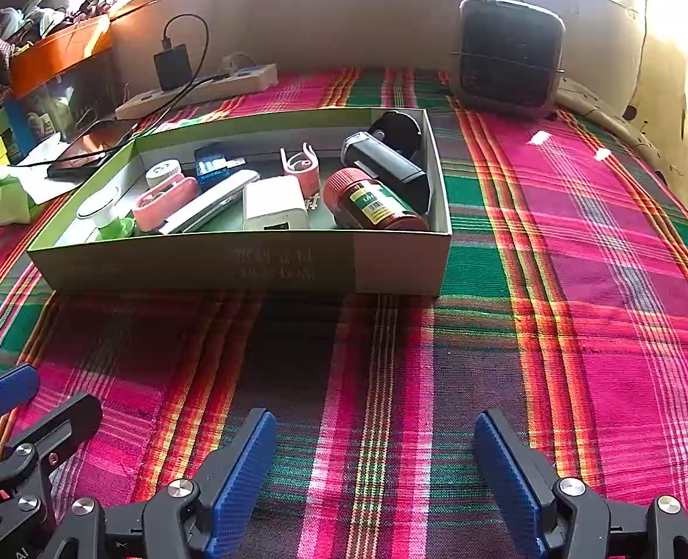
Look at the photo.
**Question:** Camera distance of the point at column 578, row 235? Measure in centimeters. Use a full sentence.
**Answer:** The distance between the lens and the point at column 578, row 235 is 19 cm.

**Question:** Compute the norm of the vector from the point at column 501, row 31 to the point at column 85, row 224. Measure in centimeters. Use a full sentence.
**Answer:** The point at column 85, row 224 lies at a distance from the point at column 501, row 31 of about 40 cm.

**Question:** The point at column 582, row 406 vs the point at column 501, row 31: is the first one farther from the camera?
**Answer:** No.

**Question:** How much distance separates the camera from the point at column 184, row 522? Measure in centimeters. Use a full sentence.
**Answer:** In this image, the depth of the point at column 184, row 522 is roughly 6 cm.

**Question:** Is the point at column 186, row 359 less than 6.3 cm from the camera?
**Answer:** No.

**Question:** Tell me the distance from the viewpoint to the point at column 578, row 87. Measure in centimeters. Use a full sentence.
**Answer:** The camera sees the point at column 578, row 87 at a depth of 41 cm.

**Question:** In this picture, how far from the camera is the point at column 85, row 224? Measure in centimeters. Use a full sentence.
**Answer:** Looking through the camera, the point at column 85, row 224 is about 21 cm away.

